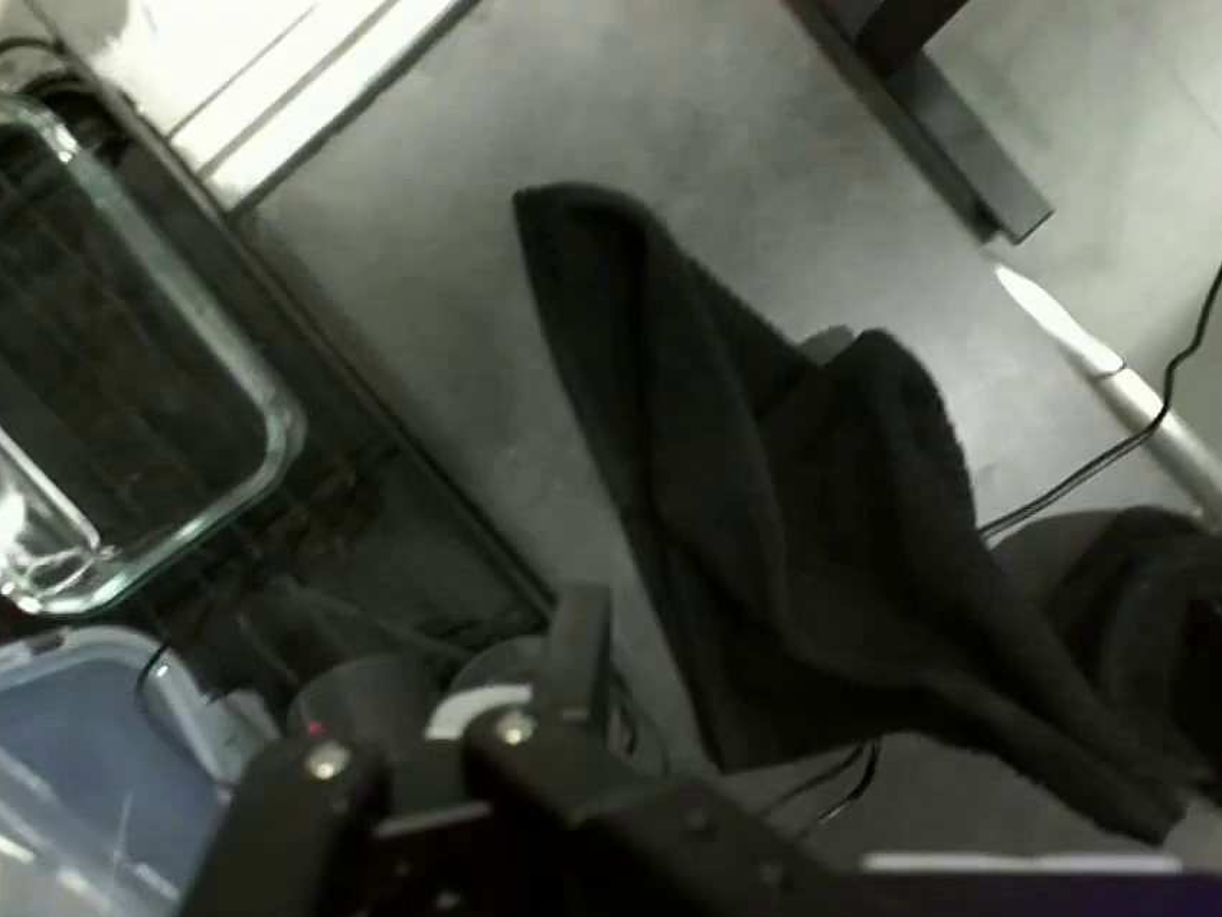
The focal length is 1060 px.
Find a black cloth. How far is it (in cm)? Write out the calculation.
Pixel: (852, 629)
Edges: (663, 628), (957, 443)
Size in pixels = √((957 − 663)² + (628 − 443)²) = 347 px
True size ≈ 17.0 cm
Distance from the camera = focal length × true size ÷ size in pixels = 1060 × 17.0 ÷ 347 = 51.9 cm
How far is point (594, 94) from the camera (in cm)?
50.3
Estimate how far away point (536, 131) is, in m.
0.50
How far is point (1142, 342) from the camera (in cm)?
149.9
